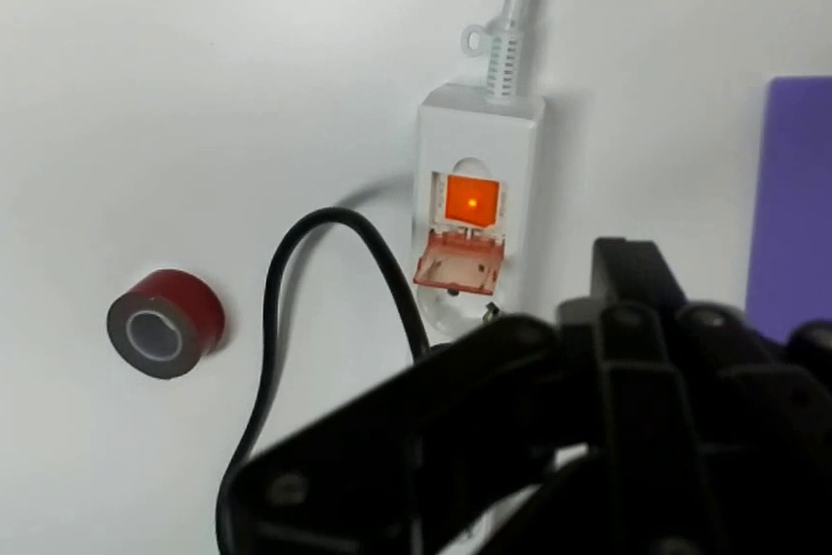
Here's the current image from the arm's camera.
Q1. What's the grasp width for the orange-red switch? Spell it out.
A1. Two centimetres.

